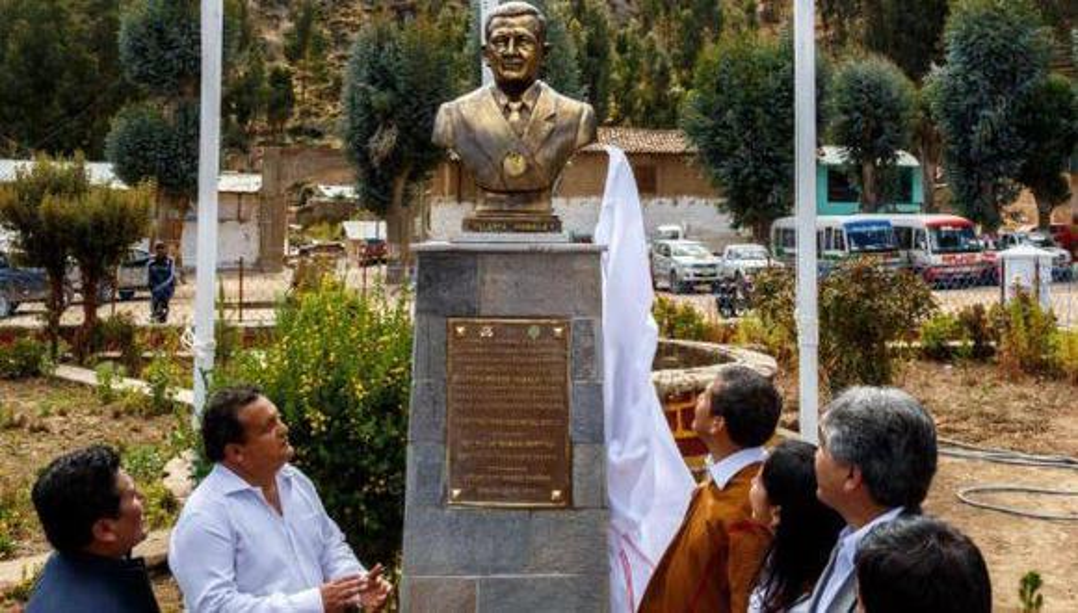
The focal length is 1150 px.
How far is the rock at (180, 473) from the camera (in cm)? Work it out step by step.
Opposite edges: (177, 454), (179, 503)
Real size ≈ 33.2 cm
Size in pixels = √((179 − 177)² + (503 − 454)²) = 49 px
Distance = focal length × real size / size in pixels = 1150 × 33.2 / 49 = 779.2 cm
